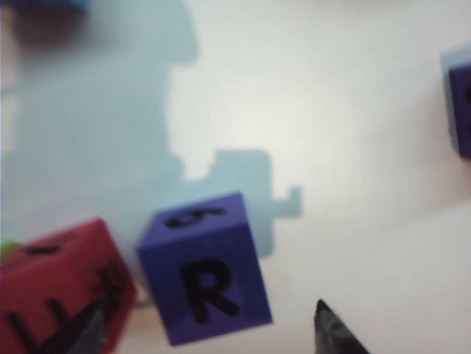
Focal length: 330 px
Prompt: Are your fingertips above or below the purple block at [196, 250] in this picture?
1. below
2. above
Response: 1

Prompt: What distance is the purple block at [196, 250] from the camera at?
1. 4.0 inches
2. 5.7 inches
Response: 2

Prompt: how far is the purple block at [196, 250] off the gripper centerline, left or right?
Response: Left: 0.4 inches.

